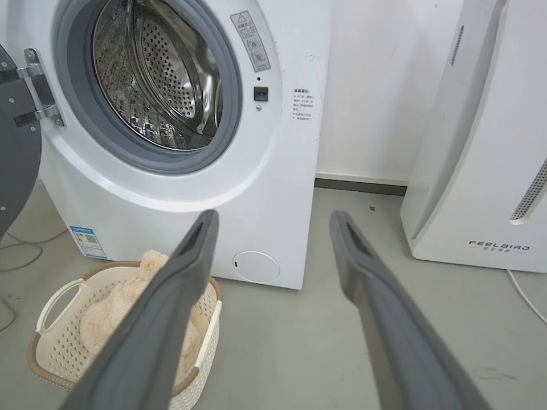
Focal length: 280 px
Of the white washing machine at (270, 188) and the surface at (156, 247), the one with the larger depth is the surface at (156, 247).
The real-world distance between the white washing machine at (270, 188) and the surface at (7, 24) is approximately 52 cm.
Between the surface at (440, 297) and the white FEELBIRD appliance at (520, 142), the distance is 39 cm.
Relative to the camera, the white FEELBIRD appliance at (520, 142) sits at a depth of 54 cm.
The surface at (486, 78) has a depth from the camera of 52 cm.
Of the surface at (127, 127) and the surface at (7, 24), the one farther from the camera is the surface at (127, 127).
